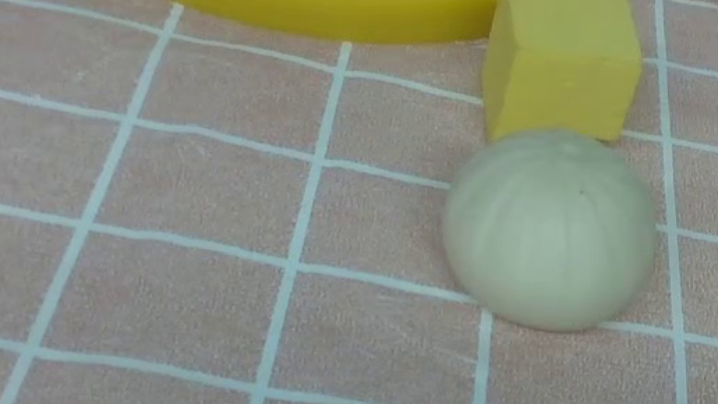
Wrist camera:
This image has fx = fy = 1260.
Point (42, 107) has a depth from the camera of 34 centimeters.
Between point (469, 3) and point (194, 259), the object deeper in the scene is point (469, 3).
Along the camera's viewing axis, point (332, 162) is 34 centimeters out.
